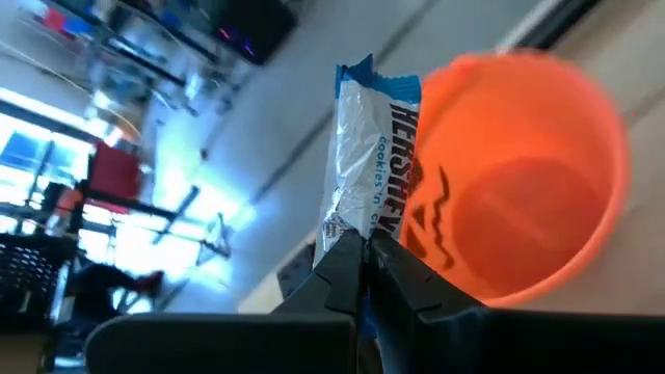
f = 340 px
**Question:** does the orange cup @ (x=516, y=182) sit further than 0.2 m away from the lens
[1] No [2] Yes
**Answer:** 2

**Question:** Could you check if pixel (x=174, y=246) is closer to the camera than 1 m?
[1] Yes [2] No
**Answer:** 2

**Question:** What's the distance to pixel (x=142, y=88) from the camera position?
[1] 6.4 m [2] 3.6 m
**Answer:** 2

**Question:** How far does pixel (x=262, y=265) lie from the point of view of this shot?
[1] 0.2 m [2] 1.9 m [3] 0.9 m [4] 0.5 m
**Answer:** 2

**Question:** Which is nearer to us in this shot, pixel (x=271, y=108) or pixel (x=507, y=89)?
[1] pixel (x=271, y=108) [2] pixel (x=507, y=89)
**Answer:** 2

